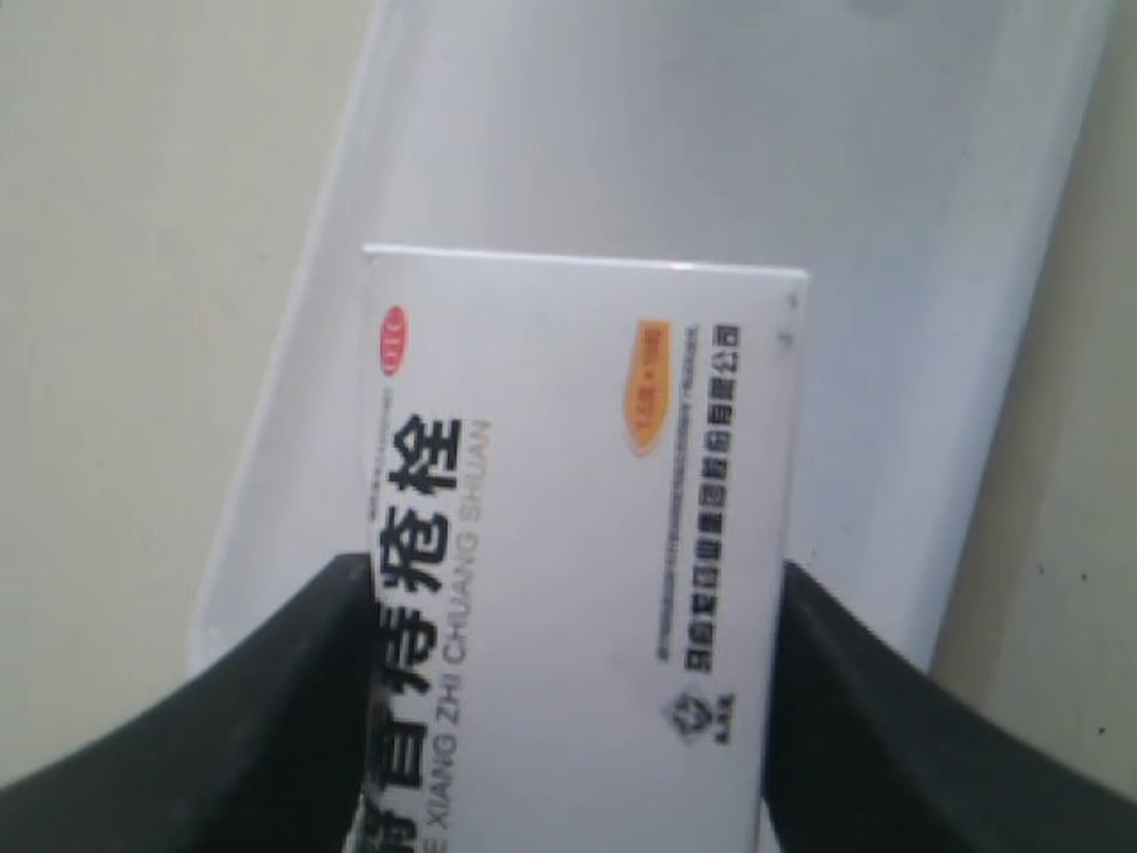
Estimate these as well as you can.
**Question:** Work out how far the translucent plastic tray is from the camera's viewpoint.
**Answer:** Approximately 19.0 cm.

